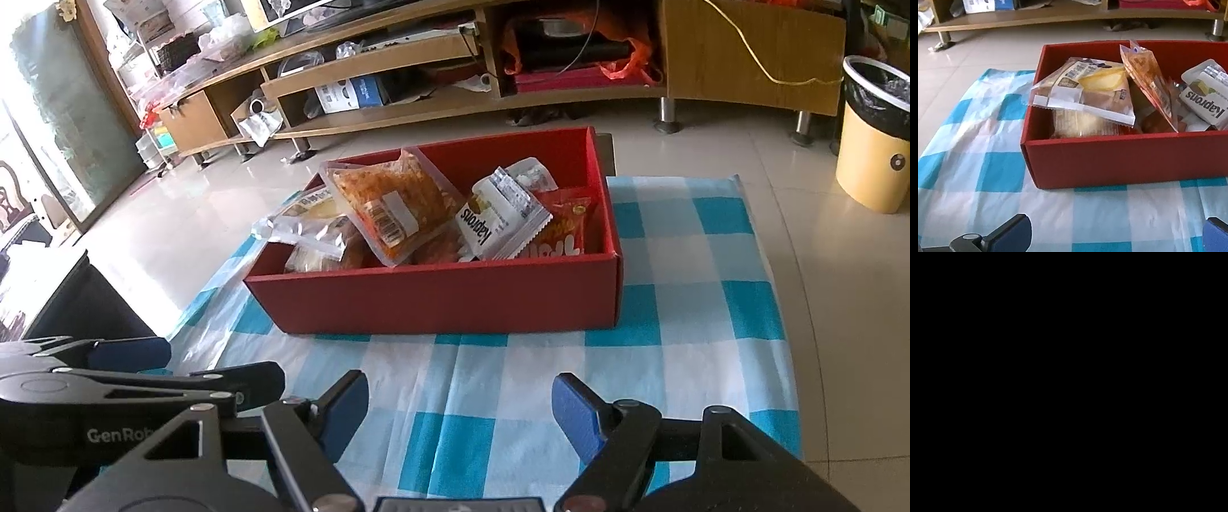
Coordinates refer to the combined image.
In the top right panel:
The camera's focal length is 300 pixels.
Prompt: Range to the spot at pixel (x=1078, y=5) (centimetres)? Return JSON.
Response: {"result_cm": 100.9}

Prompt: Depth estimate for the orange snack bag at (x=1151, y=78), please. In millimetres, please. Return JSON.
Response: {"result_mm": 253}

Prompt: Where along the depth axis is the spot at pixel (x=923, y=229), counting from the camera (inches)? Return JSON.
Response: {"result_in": 10.9}

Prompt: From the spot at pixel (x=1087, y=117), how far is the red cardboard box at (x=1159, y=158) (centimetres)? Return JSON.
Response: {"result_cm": 7.7}

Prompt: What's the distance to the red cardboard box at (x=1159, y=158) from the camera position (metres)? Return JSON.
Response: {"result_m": 0.258}

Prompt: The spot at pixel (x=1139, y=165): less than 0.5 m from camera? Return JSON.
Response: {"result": true}

